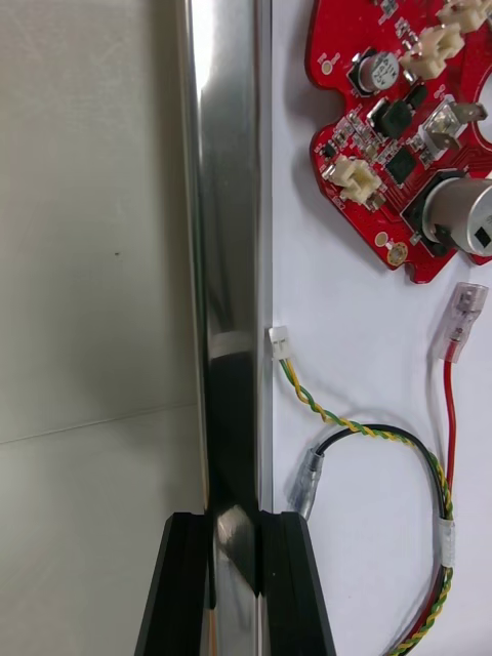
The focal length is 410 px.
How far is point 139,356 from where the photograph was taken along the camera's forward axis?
11.1 centimetres

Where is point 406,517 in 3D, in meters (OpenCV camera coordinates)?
(0.065, 0.073, 0.155)

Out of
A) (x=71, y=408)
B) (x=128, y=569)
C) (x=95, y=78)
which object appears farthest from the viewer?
(x=128, y=569)

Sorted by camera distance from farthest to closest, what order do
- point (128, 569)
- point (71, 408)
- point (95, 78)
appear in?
point (128, 569) > point (71, 408) > point (95, 78)

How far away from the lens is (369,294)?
121 mm

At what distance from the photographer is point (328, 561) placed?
0.504 ft

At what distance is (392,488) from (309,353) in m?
0.07

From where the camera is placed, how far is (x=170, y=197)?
100 millimetres

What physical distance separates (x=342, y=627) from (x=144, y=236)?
0.582ft

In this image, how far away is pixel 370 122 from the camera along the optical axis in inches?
4.04

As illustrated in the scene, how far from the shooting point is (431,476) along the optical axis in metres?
0.15

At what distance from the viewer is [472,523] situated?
16.4 cm

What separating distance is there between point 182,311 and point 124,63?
59 mm

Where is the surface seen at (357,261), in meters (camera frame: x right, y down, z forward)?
(0.035, -0.019, 0.117)

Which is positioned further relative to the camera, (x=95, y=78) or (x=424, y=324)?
(x=424, y=324)

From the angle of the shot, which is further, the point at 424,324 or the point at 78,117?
the point at 424,324

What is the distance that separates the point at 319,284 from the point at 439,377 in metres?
0.06

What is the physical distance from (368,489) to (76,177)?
0.14 metres

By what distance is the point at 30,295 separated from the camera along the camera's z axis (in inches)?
3.94

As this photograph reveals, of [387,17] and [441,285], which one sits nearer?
[387,17]

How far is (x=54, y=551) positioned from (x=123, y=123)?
125 mm

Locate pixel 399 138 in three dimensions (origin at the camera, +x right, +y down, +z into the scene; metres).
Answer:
(0.042, -0.050, 0.105)

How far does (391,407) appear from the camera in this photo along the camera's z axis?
0.14 meters
